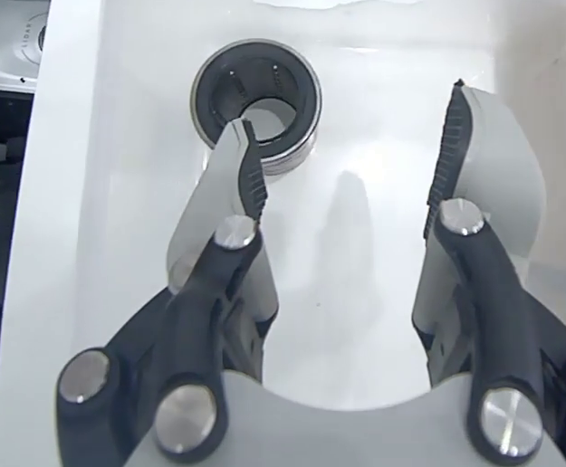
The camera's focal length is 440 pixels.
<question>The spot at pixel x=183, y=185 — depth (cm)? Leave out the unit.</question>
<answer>23.9</answer>
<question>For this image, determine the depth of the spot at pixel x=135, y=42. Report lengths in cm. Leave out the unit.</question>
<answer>16.7</answer>
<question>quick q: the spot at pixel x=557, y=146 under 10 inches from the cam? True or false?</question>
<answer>true</answer>
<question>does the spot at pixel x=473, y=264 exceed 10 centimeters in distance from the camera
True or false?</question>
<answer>false</answer>
